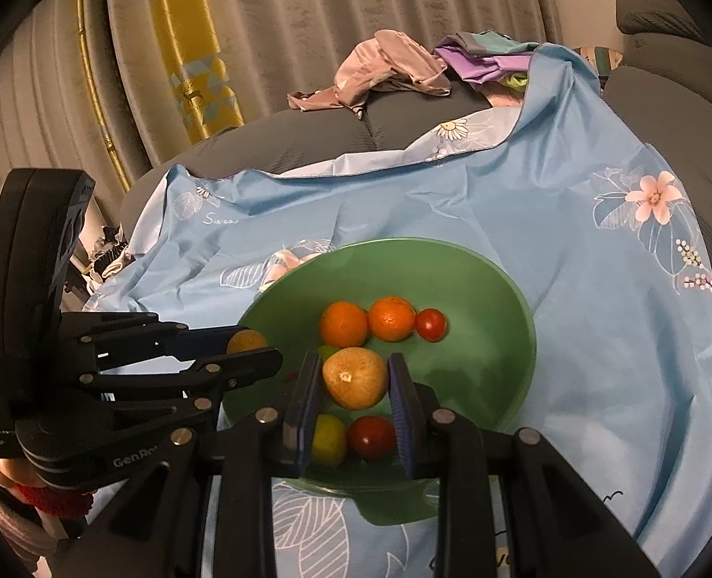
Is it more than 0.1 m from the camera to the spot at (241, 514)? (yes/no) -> No
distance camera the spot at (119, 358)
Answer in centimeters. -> ~11.3 cm
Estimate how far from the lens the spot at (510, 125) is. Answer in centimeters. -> ~41.1 cm
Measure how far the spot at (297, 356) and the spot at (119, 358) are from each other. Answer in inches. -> ~6.2 in
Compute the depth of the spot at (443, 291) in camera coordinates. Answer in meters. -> ~0.240 m
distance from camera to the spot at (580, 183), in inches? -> ~14.3 in
